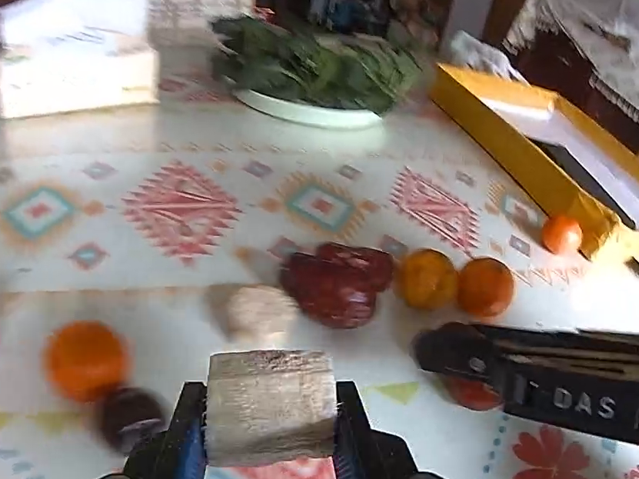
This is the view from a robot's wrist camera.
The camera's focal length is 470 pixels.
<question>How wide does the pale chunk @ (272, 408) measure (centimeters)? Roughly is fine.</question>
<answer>My estimate is 3 cm.</answer>
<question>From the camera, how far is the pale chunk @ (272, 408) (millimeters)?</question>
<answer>It's roughly 104 mm from the lens.</answer>
